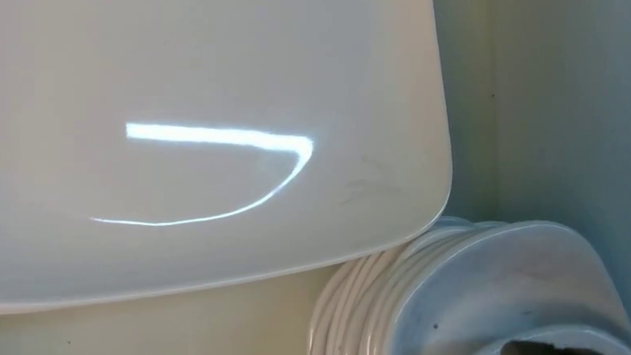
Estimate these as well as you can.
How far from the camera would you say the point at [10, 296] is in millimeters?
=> 229
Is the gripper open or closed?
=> Can't tell from this view
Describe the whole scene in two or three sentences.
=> A large, glossy white dish with a rounded corner fills the upper left, with a bright curved reflection on its surface. At the lower right is a stack of white dishes, with a small dark object at the bottom edge of the view. They sit on a pale surface beside a plain, pale wall or panel.
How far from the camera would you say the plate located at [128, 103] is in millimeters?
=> 269
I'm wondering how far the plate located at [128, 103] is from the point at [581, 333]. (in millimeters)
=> 199
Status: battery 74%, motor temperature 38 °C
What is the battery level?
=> The battery level is 74%.
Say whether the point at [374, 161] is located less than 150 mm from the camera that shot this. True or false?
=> false
